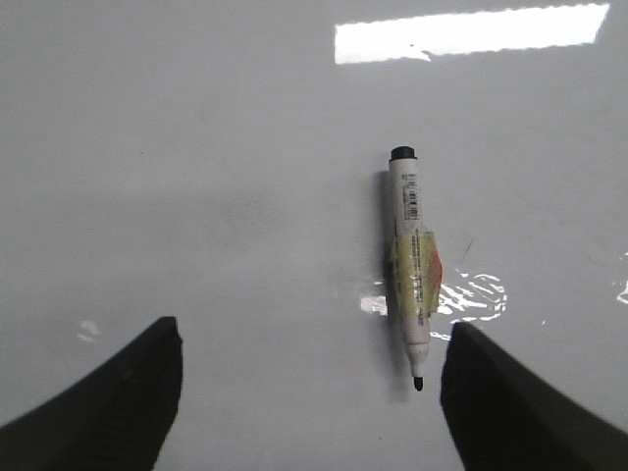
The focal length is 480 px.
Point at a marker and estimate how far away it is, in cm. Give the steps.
Location: (417, 270)
Edges: (402, 146), (426, 355)
Size in the image = sqrt((426 - 402)^2 + (355 - 146)^2) = 210 px
True size ≈ 11.2 cm
Distance from the camera = focal length * true size / size in the image = 480 * 11.2 / 210 = 25.6 cm
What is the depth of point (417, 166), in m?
0.264
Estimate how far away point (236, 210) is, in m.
0.285
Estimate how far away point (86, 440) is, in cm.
6.8
